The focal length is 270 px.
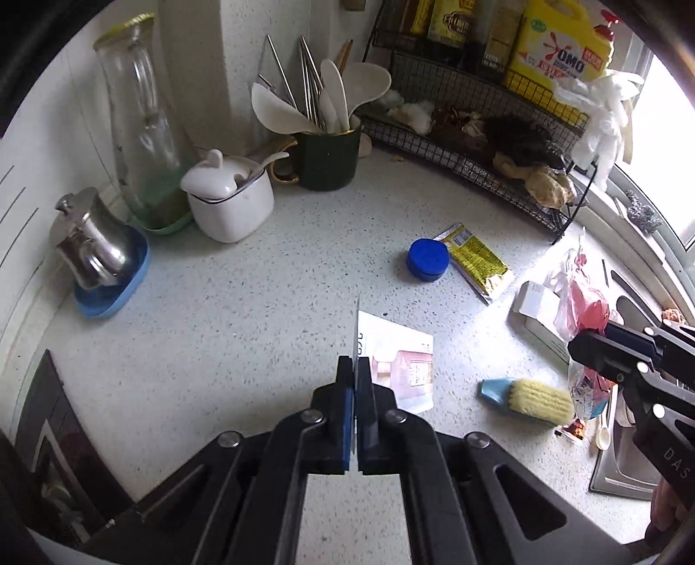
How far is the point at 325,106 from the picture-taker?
24.8cm

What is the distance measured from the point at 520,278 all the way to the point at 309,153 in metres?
0.30

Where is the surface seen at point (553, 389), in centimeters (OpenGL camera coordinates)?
(20.5, -9.7, -19.6)

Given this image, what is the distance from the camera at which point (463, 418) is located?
0.666ft

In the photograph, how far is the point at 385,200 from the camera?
325 millimetres

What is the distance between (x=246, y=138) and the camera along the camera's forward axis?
24.1 centimetres

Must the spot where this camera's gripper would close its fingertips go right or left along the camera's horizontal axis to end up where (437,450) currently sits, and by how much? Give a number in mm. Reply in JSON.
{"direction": "right", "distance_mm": 24}

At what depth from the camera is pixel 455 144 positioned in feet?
1.03

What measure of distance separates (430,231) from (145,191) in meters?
0.34

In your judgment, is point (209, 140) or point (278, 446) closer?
point (278, 446)

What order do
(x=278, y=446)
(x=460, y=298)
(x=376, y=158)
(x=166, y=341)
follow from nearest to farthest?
(x=278, y=446)
(x=166, y=341)
(x=460, y=298)
(x=376, y=158)

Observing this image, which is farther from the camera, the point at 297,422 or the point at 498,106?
the point at 498,106

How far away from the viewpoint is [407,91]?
1.170 feet

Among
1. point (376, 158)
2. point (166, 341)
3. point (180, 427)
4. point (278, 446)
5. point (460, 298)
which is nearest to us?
point (278, 446)

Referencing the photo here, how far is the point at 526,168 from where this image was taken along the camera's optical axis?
0.893 feet

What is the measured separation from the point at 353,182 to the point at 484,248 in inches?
7.52

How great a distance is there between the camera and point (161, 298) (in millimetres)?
230

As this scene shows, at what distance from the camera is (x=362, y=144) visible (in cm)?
34.9

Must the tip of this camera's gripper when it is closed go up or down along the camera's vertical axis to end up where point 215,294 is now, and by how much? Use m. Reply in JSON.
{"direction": "up", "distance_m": 0.033}

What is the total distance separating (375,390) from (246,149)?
28.0 cm

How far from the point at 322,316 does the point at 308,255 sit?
7.1cm

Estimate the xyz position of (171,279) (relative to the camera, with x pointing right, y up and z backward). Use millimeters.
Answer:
(-195, 14, -242)

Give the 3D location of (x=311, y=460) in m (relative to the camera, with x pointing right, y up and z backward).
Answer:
(-0.011, -0.047, -0.064)

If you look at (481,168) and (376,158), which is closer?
(481,168)

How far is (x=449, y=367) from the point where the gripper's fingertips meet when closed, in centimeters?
13.7

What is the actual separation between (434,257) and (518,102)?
0.29 m

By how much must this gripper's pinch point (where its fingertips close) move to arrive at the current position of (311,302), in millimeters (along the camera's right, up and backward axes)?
(-36, 25, -116)
